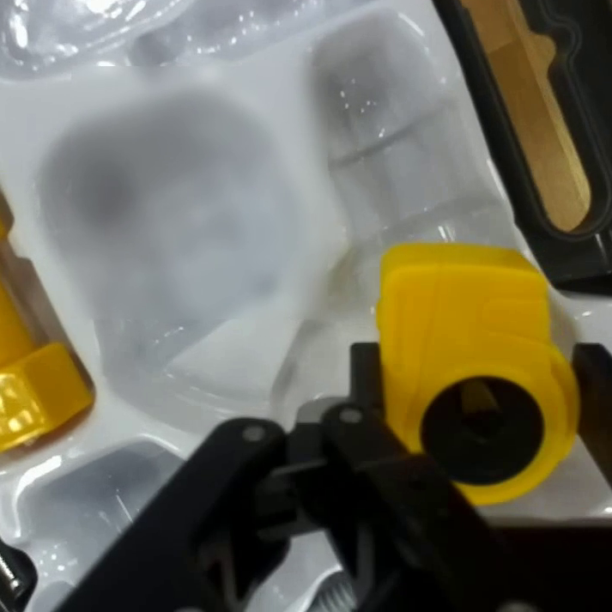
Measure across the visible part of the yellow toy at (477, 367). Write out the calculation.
Real size ≈ 6.7 cm
Edge pixels: (466, 244), (491, 504)
Apparent size = √((491 − 466)² + (504 − 244)²) = 261 px
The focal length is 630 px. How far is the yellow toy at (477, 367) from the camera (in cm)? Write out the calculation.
Distance = focal length × real size ÷ apparent size = 630 × 6.7 ÷ 261 = 16.2 cm
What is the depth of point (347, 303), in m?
0.201
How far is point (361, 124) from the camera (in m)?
0.198
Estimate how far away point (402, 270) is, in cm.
15.9
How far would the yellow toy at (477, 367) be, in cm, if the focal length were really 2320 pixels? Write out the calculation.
Distance = focal length × real size ÷ apparent size = 2320 × 6.7 ÷ 261 = 59.6 cm
